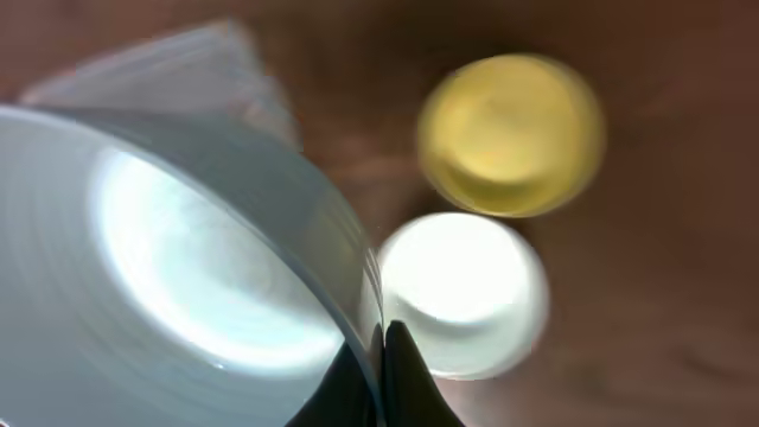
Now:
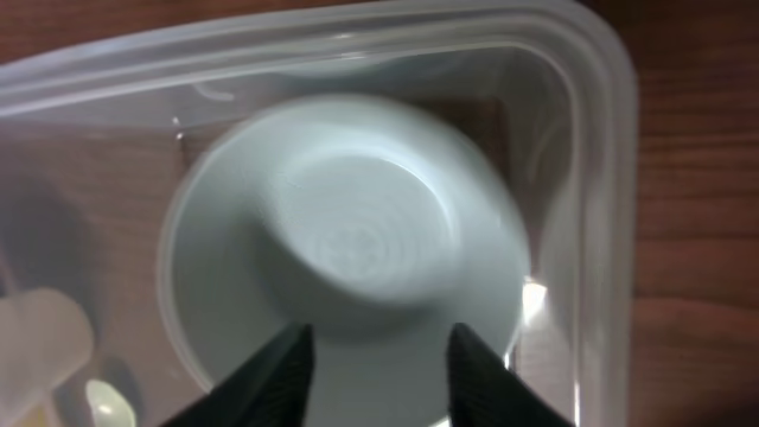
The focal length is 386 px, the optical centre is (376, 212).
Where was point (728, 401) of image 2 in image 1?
[420, 209]
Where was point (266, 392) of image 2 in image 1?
on the gripper
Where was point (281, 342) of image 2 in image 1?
on the gripper
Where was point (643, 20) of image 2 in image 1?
[330, 45]
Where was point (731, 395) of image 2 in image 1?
[420, 205]
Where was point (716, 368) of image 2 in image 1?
[409, 192]
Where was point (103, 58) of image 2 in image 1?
[89, 104]
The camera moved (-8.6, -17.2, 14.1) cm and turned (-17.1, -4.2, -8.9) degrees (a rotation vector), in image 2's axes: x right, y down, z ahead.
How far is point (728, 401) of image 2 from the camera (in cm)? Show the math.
Match in image 1: (420, 209)
Lens distortion: small
Corrected for the turn = (420, 209) rotated by (17.1, 4.2, 8.9) degrees = (461, 99)
Parallax in y = 99 - 401 = -302 px
Pixels from centre = 99 - 212 = -113 px
Depth = (focal length × move down - pixels from centre × move ahead) / parallax = (386 × (-17.2) - (-113) × 14.1) / (-302) = (-6639.2 - (-1593.3)) / (-302) = -5045.9 / (-302) = 16.7 cm
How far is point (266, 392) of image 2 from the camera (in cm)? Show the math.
Match in image 1: it moves with the camera, so can't triangulate
Estimated depth ≈ 6.6 cm
